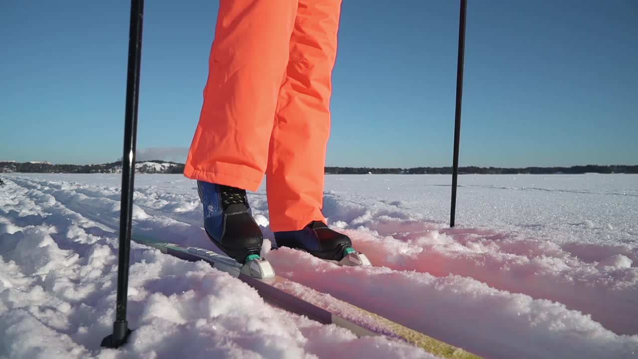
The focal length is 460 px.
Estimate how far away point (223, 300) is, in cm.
90.5
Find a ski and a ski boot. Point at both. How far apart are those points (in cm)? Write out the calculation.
Ski: pixel (307, 299), depth ≈ 94.5 cm
Ski boot: pixel (322, 245), depth ≈ 133.6 cm
Difference in the image plane ≈ 6.6 cm
Depth difference = 133.6 − 94.5 = 39.1 cm
Distance = √(difference in the image plane² + depth difference²) = √(6.6² + 39.1²) = 39.7 cm
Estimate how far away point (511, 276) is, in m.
1.138
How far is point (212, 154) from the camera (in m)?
1.146
